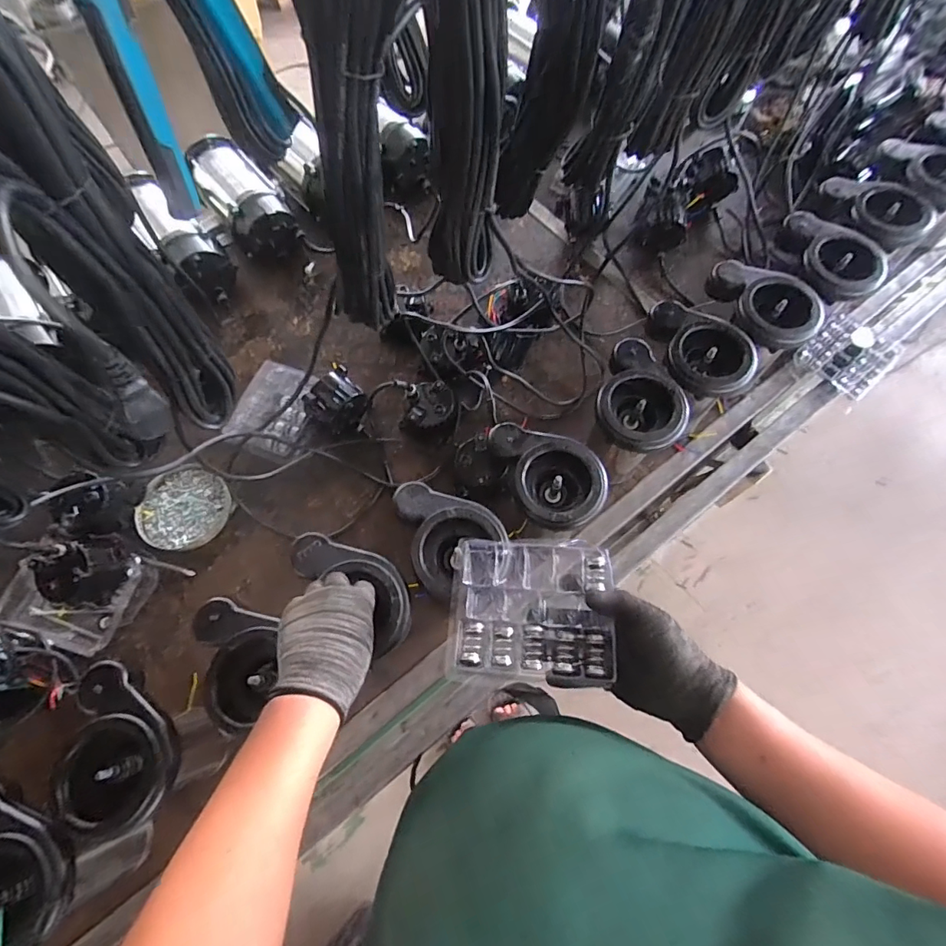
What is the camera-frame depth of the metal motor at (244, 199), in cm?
96.8
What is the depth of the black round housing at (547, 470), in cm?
64.2
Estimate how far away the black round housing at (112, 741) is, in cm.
52.1
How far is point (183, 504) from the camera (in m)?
0.78
